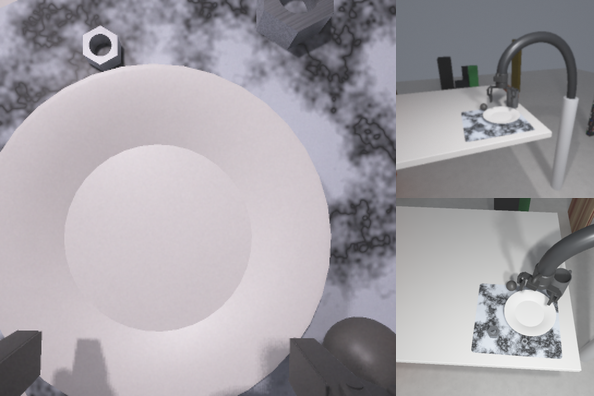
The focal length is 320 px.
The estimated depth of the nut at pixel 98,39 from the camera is 7.5 inches.
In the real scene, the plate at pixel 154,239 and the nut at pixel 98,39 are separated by 4.8 inches, point to point.
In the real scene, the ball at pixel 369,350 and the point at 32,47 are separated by 9.8 inches, point to point.
